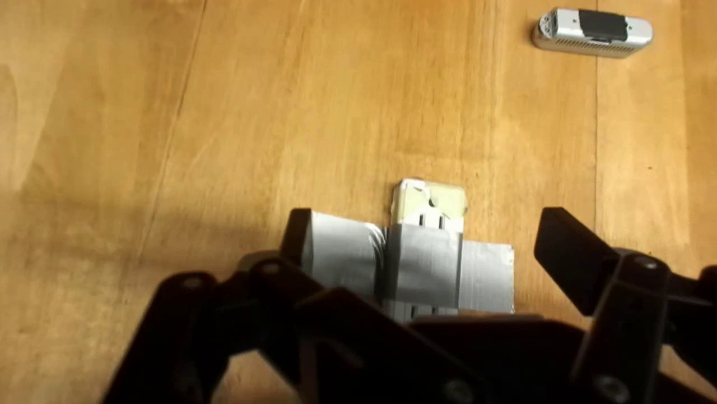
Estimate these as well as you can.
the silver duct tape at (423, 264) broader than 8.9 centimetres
No.
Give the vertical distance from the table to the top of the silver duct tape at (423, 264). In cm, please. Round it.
3 centimetres.
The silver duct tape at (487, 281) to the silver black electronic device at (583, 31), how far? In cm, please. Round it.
20 centimetres.
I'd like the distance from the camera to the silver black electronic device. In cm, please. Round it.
31 centimetres.
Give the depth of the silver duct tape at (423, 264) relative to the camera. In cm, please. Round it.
26 centimetres.
